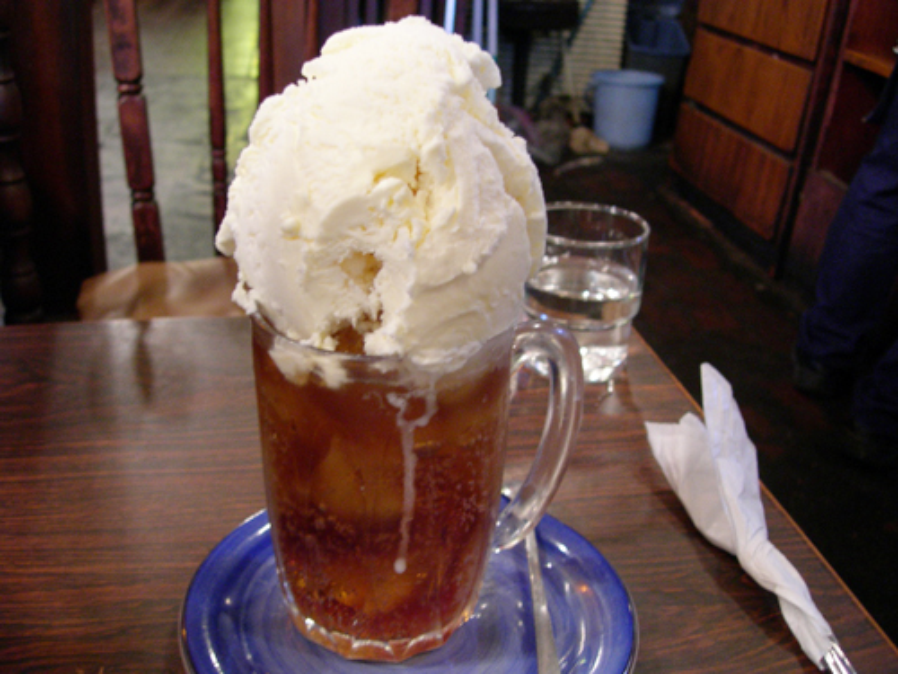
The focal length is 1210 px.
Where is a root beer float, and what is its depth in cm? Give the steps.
Location: (390, 331)
Opposite edges: (390, 24), (396, 660)
Size in pixels = sqrt((396 - 390)**2 + (660 - 24)**2) = 636 px
Real size ~ 25.9 cm
Depth = focal length * real size / size in pixels = 1210 * 25.9 / 636 = 49.3 cm
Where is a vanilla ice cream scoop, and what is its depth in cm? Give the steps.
Location: (385, 200)
Opposite edges: (374, 351), (403, 20)
Size in pixels = sqrt((403 - 374)**2 + (351 - 20)**2) = 332 px
Real size ~ 13.1 cm
Depth = focal length * real size / size in pixels = 1210 * 13.1 / 332 = 47.7 cm
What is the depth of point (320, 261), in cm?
47.3
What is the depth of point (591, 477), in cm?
68.8
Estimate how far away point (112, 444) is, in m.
0.690
